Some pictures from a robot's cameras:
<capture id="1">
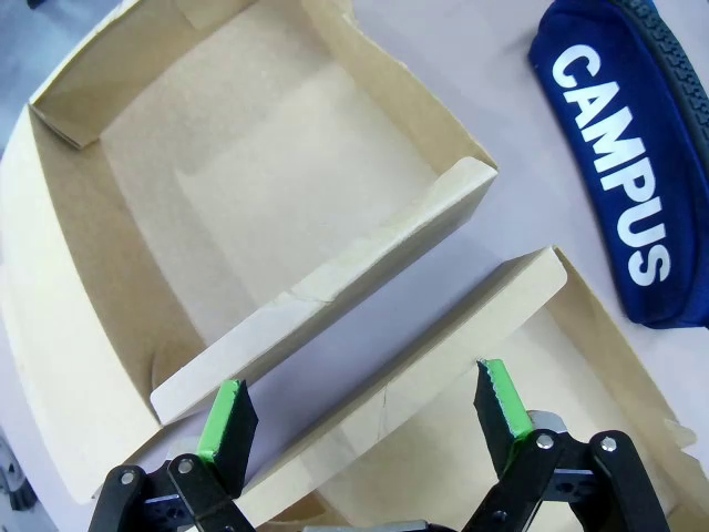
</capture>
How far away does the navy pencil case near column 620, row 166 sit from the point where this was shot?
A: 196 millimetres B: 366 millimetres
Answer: A: 196 millimetres
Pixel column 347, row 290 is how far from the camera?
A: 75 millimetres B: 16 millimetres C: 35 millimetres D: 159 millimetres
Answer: D: 159 millimetres
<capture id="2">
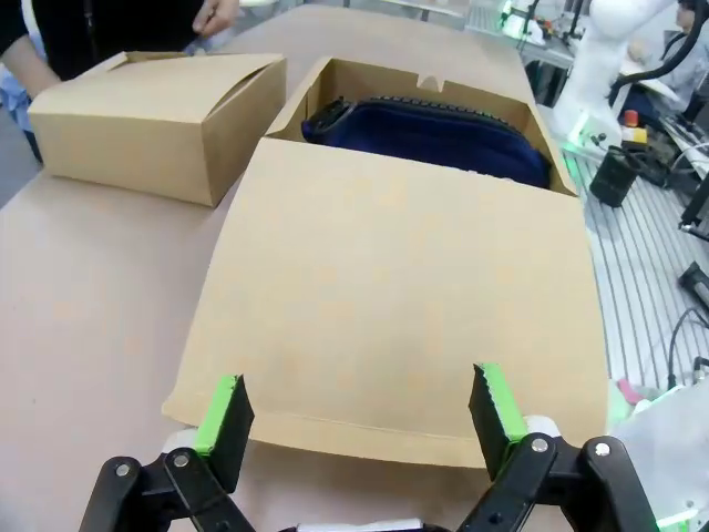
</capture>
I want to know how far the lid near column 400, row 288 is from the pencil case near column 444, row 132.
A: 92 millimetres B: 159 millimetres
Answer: B: 159 millimetres
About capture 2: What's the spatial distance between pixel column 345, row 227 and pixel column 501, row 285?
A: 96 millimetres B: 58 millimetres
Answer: A: 96 millimetres
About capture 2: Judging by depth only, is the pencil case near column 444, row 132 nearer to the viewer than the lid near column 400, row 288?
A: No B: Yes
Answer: A: No
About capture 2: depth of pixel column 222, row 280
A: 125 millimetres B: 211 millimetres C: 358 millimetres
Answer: B: 211 millimetres
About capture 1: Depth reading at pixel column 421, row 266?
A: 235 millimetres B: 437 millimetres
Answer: A: 235 millimetres
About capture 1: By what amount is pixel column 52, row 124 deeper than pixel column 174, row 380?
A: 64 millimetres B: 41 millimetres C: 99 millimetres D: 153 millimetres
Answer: A: 64 millimetres
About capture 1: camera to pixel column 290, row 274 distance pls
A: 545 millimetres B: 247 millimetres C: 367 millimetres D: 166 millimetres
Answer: B: 247 millimetres
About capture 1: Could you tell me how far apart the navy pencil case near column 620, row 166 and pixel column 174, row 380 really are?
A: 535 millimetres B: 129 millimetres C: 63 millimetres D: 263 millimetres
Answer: D: 263 millimetres
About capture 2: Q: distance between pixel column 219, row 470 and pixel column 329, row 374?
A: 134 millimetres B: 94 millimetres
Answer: B: 94 millimetres
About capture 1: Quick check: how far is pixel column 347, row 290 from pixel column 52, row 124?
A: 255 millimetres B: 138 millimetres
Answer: A: 255 millimetres
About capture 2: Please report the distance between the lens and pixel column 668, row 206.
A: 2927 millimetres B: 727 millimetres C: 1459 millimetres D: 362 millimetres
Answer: B: 727 millimetres
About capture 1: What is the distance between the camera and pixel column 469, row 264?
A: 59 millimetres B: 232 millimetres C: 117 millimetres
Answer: B: 232 millimetres
